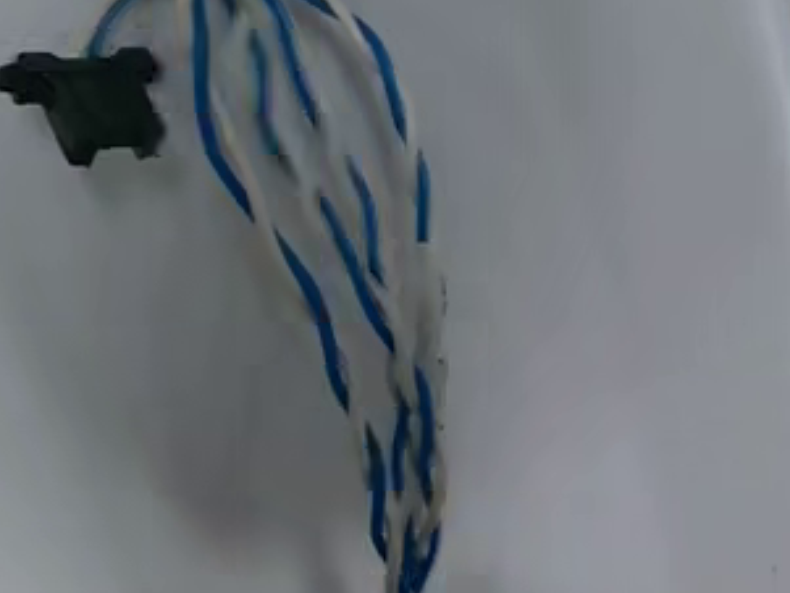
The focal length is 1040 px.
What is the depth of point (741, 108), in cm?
10.7
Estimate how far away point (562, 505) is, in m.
0.12
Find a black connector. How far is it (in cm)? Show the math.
Location: (85, 106)
Opposite edges: (76, 58), (81, 163)
Span in pixels = √((81 - 76)² + (163 - 58)²) = 105 px
Real span ≈ 1.0 cm
Distance = focal length × real span / span in pixels = 1040 × 1.0 / 105 = 9.9 cm
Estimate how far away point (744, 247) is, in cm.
11.2
